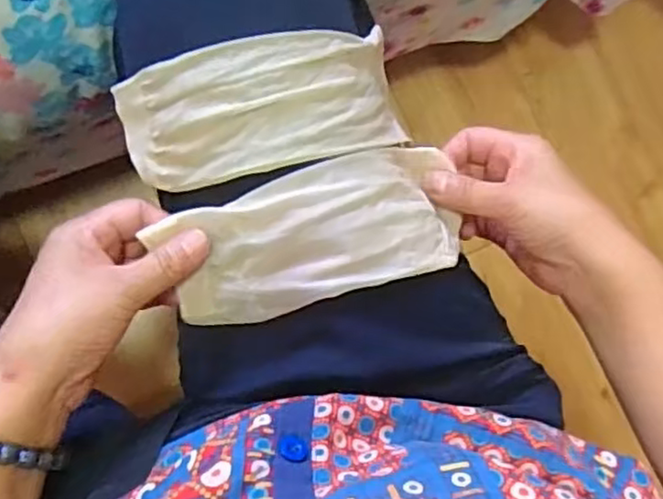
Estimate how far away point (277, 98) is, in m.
0.35
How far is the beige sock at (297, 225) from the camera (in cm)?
37.8
